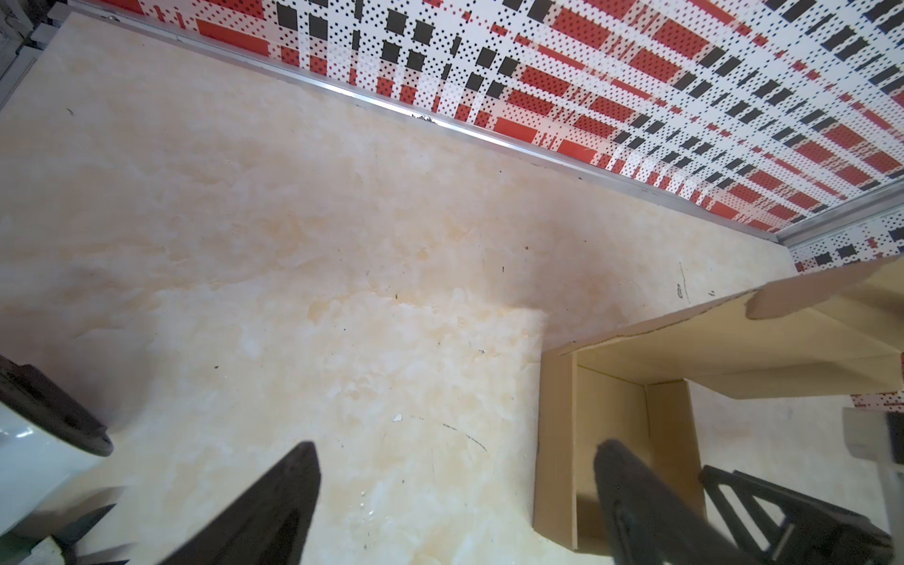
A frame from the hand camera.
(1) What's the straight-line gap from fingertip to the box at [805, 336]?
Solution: 10.0 inches
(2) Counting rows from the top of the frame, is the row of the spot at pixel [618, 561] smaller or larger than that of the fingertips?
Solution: larger
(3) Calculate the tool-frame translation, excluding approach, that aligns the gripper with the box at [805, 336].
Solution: 9.0 inches right, 1.4 inches down
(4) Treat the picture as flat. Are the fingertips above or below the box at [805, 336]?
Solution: below
